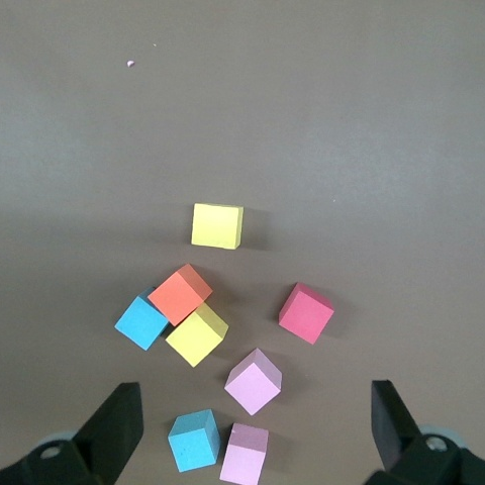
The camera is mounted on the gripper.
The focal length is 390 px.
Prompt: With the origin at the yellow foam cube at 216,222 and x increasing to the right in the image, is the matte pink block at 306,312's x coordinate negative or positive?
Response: positive

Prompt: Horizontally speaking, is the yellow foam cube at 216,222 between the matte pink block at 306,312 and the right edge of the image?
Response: no

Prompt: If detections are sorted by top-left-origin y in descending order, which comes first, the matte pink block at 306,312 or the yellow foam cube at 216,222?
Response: the matte pink block

